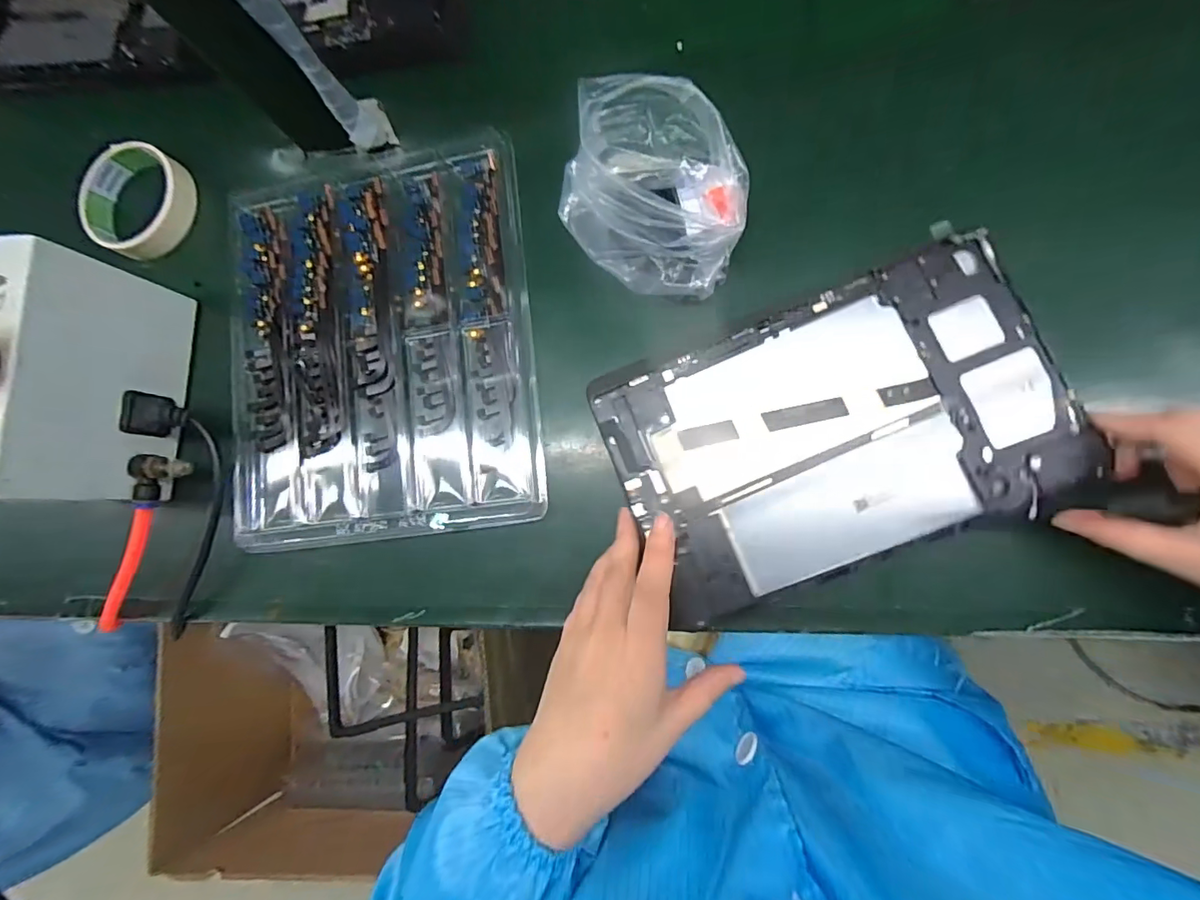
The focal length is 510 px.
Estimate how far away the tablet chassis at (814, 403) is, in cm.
28.8
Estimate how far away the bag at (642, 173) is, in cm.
31.4
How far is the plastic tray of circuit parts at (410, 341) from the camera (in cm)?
35.9
